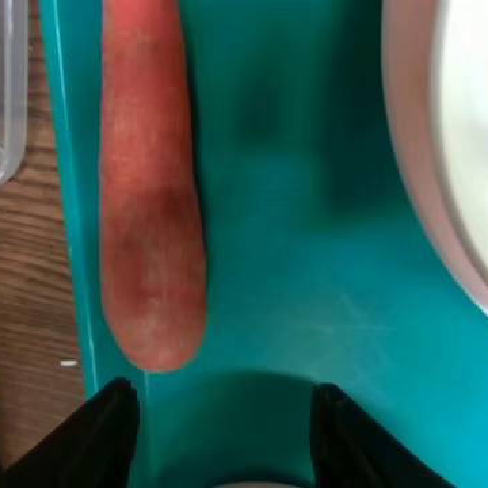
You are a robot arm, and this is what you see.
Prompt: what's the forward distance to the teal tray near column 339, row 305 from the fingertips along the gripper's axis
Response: 4.1 cm

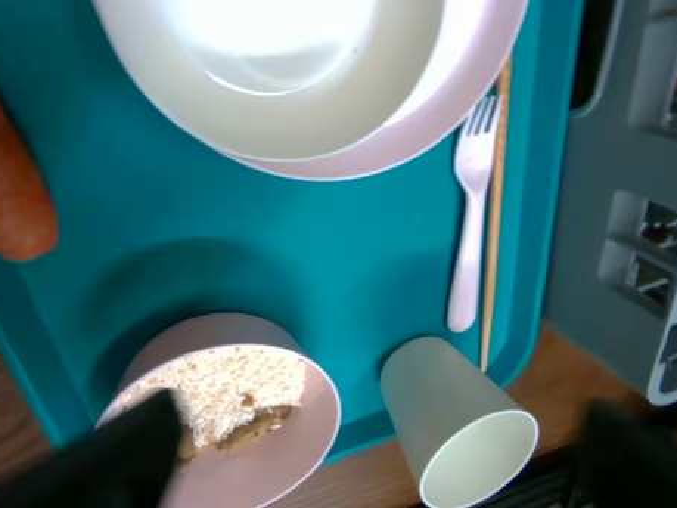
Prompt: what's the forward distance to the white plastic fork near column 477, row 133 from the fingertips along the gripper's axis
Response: 19.5 cm

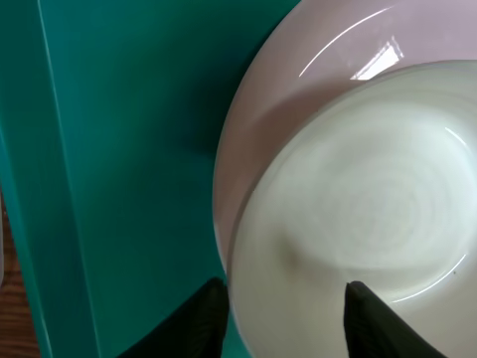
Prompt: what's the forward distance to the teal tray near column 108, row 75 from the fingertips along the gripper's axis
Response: 5.7 cm

